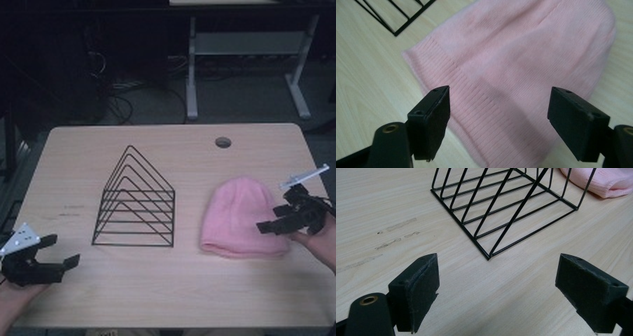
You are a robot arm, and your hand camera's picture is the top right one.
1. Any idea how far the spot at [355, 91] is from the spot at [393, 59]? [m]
0.071 metres
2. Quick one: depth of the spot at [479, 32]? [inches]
6.8 inches
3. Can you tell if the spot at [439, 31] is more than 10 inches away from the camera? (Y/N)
N
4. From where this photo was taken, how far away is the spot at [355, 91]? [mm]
220 millimetres
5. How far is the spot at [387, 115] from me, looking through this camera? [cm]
19.7 centimetres
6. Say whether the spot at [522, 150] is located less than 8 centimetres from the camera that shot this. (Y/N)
N
